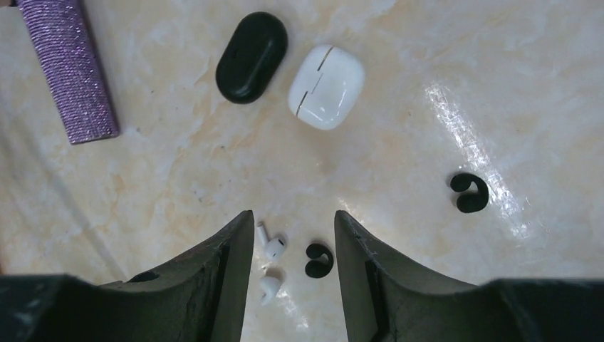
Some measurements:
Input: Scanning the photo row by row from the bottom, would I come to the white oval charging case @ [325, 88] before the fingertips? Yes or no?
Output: No
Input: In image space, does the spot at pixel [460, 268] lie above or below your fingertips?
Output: Below
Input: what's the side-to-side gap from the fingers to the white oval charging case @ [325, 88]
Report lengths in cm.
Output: right by 2.0
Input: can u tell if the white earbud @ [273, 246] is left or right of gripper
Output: left
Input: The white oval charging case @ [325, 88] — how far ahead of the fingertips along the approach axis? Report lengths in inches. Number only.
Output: 3.6
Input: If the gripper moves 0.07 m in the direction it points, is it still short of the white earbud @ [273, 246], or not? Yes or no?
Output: No
